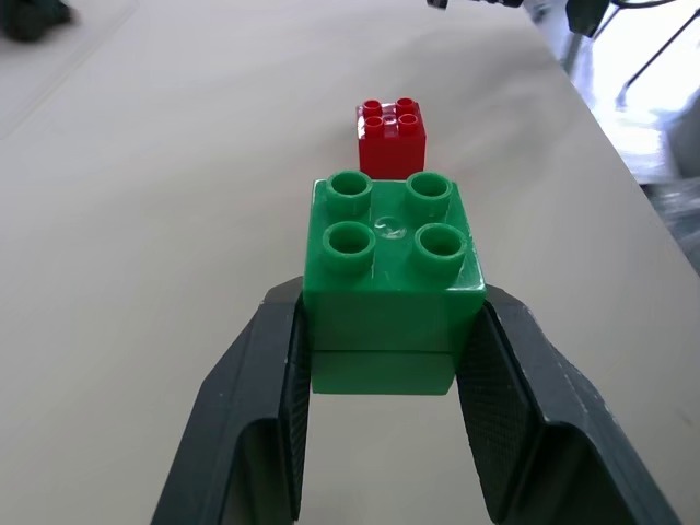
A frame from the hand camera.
**Question:** the camera and the surface at (550, 356) more than 20 centimeters apart?
**Answer:** nope

**Question:** the camera and the surface at (440, 301) more than 10 centimeters apart?
**Answer:** nope

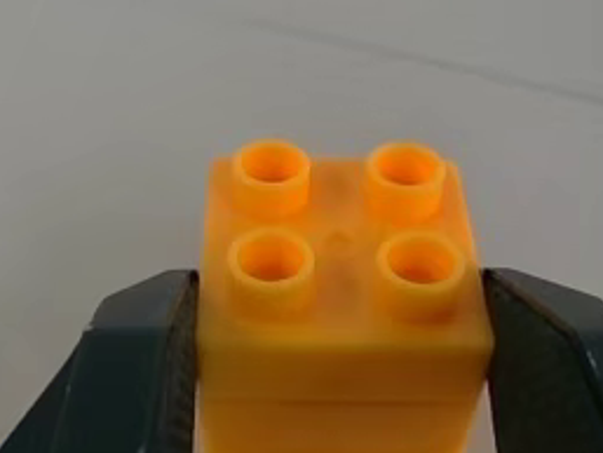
**Question:** the camera and the surface at (350, 217) more than 24 centimeters apart?
**Answer:** nope

**Question:** the camera and the surface at (404, 271) more than 20 centimeters apart?
**Answer:** nope

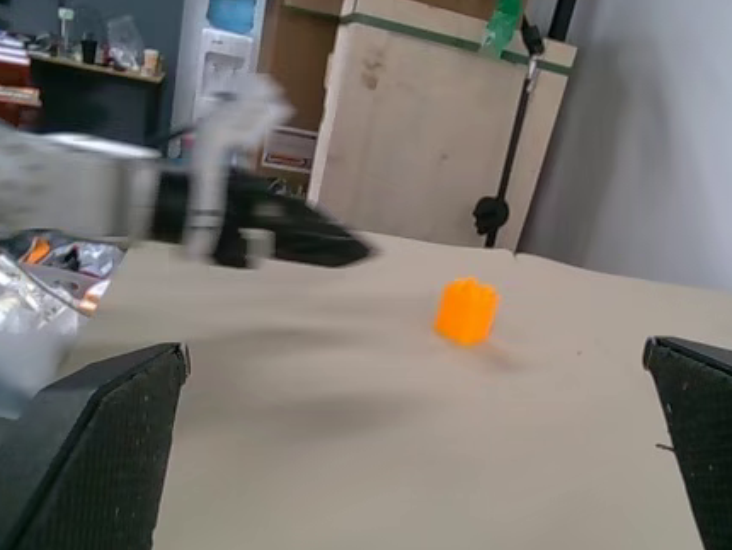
**Question:** the camera and the surface at (724, 470) more than 17 centimeters apart?
**Answer:** nope

**Question:** the camera and the surface at (40, 457) more than 10 centimeters apart?
**Answer:** nope

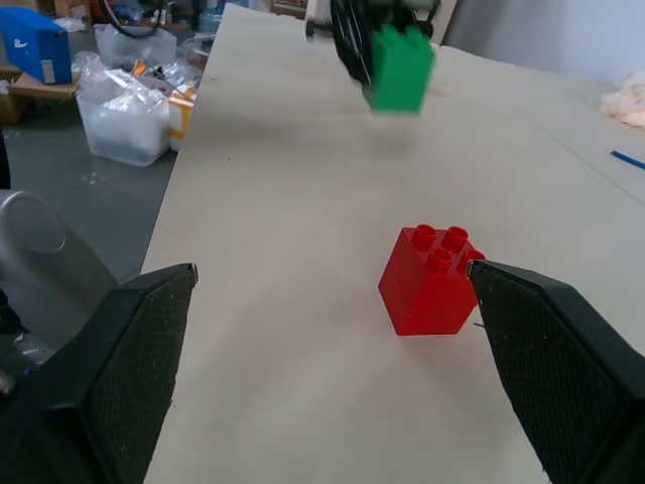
**Question:** the camera and the surface at (356, 340) more than 9 centimeters apart?
**Answer:** yep

**Question:** the camera and the surface at (355, 164) more than 59 centimeters apart?
**Answer:** nope

